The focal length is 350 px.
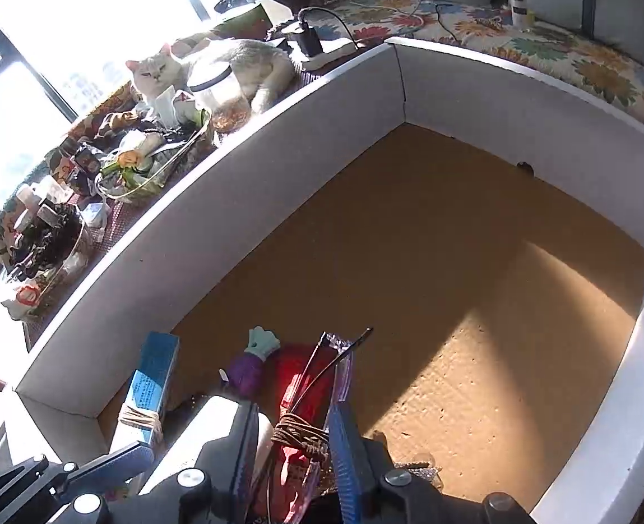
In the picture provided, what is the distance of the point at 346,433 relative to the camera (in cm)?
9.1

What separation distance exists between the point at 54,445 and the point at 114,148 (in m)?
0.80

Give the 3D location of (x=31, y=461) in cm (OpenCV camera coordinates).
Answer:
(-16.1, 10.2, 11.4)

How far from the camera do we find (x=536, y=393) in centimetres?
17.7

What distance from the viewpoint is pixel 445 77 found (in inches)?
10.90

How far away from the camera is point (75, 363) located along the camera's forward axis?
212 mm

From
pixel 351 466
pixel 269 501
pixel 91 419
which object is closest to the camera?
pixel 351 466

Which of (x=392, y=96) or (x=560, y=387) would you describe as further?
(x=392, y=96)

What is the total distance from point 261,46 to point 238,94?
7.73 inches

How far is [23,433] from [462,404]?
30.2 centimetres

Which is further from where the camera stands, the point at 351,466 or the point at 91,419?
the point at 91,419

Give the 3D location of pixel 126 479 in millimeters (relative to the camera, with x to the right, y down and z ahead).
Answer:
(-101, 110, 132)

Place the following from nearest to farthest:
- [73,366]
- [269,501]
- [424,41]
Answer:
1. [269,501]
2. [73,366]
3. [424,41]

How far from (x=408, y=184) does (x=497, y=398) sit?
0.19m

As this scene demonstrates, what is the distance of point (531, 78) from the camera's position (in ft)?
0.69

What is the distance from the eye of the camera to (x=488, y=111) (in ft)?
0.89

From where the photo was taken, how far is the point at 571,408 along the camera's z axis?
0.16 meters

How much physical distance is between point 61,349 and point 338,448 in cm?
22.8

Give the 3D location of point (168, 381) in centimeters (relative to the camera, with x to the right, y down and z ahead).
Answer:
(-9.7, 7.3, 19.2)

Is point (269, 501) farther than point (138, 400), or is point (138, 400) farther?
point (138, 400)

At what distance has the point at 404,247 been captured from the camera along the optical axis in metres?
0.26

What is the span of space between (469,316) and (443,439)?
0.08 metres

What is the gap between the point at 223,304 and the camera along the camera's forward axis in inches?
10.94
